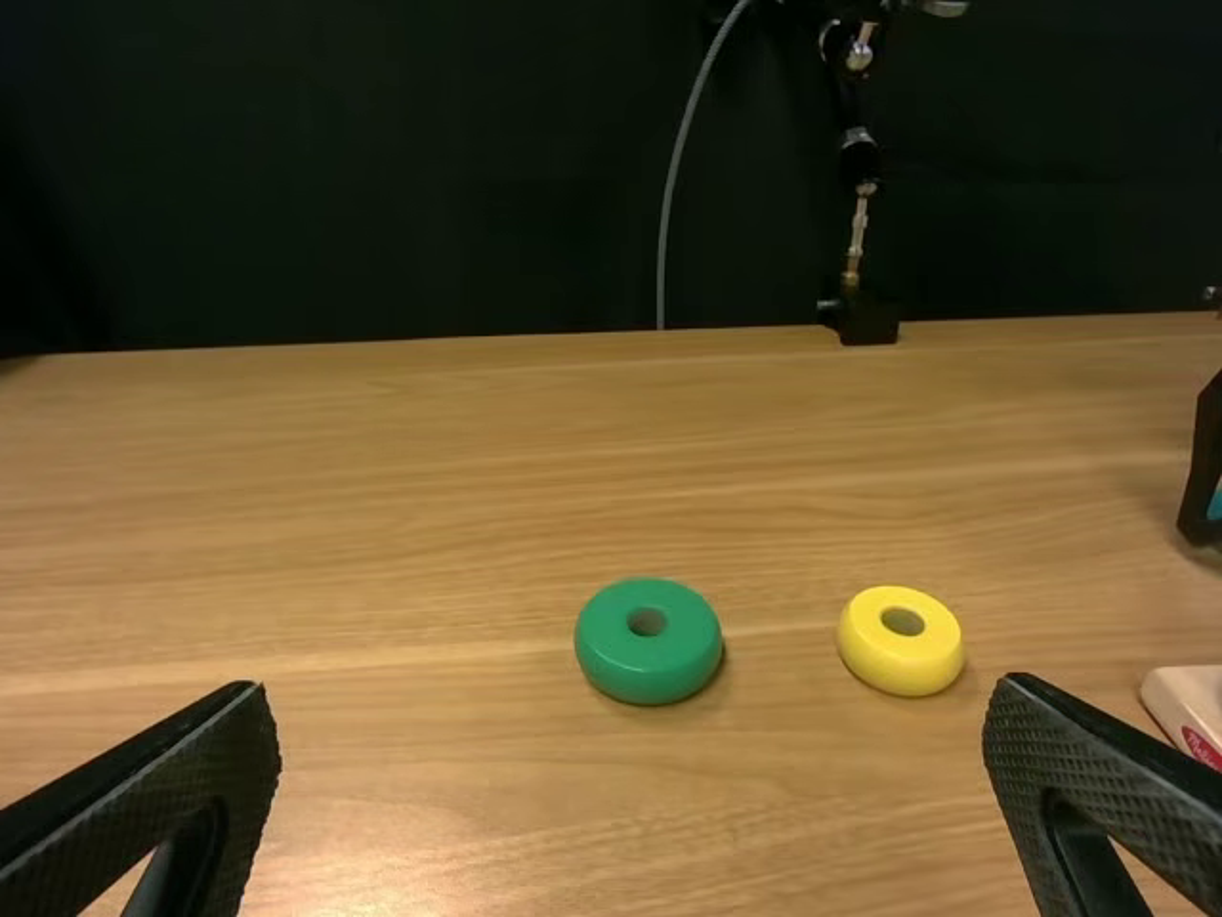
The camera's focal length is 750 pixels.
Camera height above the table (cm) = 22.3
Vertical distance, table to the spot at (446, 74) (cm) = 18.7
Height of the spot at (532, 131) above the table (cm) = 14.4
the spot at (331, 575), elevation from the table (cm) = 0.0
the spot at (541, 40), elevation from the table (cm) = 21.0
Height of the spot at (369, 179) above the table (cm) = 10.9
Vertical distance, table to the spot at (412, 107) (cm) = 16.3
